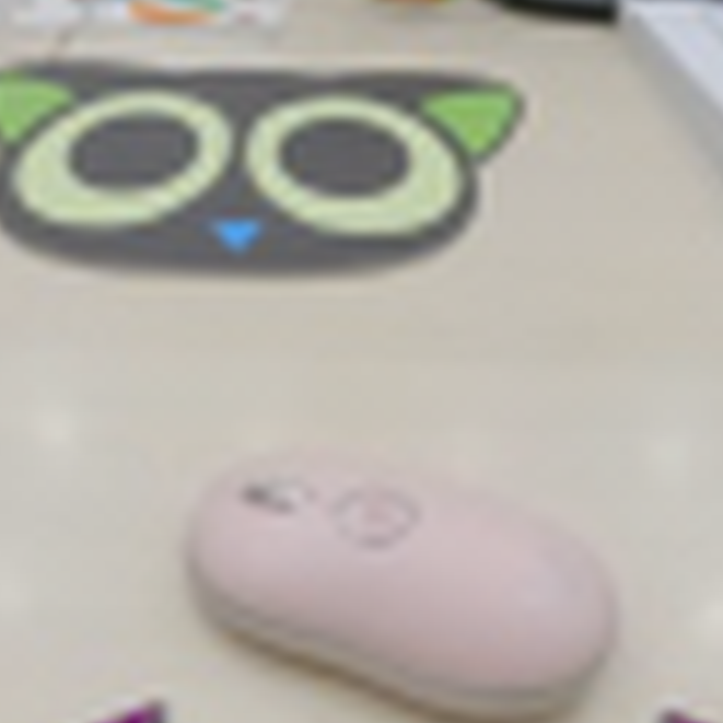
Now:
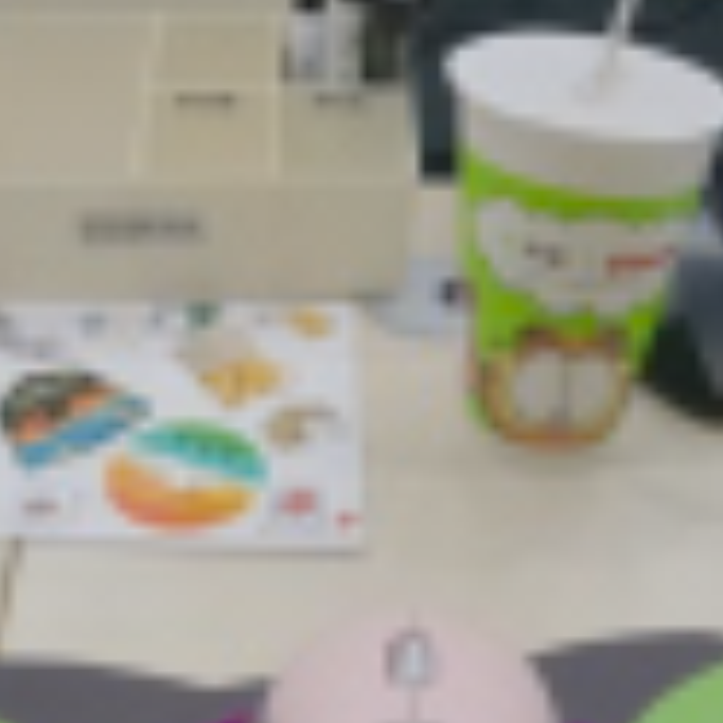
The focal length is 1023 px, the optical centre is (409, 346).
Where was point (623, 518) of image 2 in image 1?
[447, 40]
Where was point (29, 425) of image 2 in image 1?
out of view
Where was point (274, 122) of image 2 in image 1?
out of view
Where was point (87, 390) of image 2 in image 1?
out of view
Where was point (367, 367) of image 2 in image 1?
out of view
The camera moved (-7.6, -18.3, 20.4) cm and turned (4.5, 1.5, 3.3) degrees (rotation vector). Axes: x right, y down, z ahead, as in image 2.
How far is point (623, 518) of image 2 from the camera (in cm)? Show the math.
Match in image 1: (447, 40)
Lens distortion: too large to triangulate
Depth ≈ 34.2 cm
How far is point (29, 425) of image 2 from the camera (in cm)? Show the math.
Match in image 1: out of view, so can't triangulate
Depth ≈ 35.6 cm
